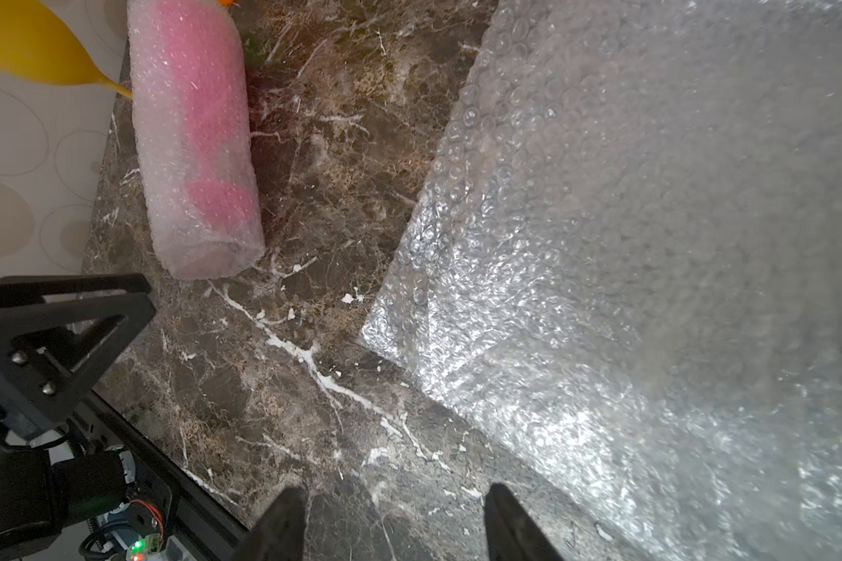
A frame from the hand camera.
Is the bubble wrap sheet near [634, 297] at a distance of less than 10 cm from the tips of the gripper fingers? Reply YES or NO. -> NO
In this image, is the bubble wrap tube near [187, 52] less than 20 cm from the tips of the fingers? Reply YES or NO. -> NO
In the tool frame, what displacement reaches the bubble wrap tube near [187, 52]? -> 17.8 cm left, 13.7 cm up and 29.0 cm forward
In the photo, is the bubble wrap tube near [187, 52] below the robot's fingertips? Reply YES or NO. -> NO
